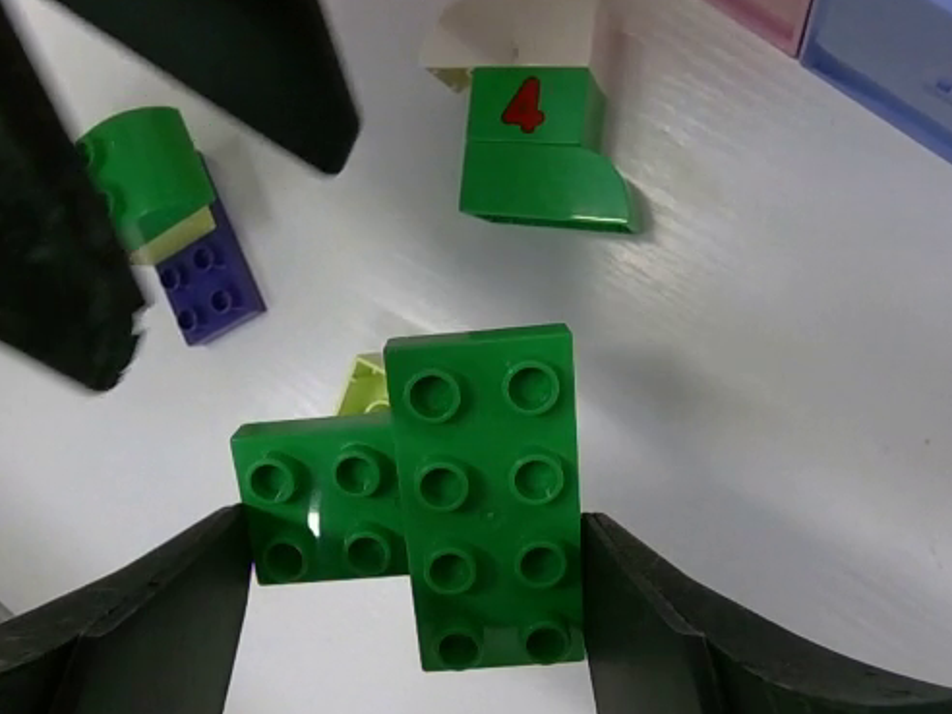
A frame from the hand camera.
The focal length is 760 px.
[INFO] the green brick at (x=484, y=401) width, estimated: 30 mm
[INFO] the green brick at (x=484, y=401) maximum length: 61 mm
